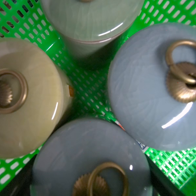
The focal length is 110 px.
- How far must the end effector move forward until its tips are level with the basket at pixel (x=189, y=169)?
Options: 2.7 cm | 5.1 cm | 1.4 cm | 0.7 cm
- 2.7 cm
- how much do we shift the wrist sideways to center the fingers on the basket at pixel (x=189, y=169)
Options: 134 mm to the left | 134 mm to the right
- 134 mm to the right
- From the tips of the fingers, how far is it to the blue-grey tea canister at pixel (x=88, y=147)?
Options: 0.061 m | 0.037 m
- 0.037 m
